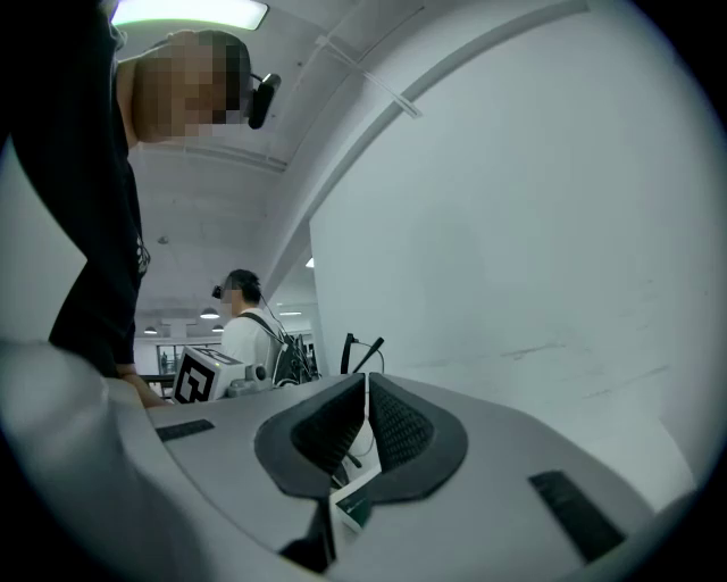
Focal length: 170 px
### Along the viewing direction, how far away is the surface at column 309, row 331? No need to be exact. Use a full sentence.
In camera coordinates, the surface at column 309, row 331 has a depth of 479 cm.

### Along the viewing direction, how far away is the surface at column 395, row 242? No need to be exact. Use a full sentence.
In camera coordinates, the surface at column 395, row 242 has a depth of 65 cm.

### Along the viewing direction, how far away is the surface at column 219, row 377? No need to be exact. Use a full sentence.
In camera coordinates, the surface at column 219, row 377 has a depth of 12 cm.

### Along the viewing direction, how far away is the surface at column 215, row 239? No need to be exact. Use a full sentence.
In camera coordinates, the surface at column 215, row 239 has a depth of 312 cm.

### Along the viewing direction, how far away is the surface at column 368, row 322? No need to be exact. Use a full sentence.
In camera coordinates, the surface at column 368, row 322 has a depth of 76 cm.

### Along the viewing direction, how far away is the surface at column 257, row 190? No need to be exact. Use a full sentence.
In camera coordinates, the surface at column 257, row 190 has a depth of 240 cm.

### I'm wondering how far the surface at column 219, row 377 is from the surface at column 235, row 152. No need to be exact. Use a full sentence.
The real-world distance between the surface at column 235, row 152 and the surface at column 219, row 377 is approximately 276 cm.

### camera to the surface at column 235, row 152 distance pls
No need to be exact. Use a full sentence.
The depth of the surface at column 235, row 152 is 154 cm.

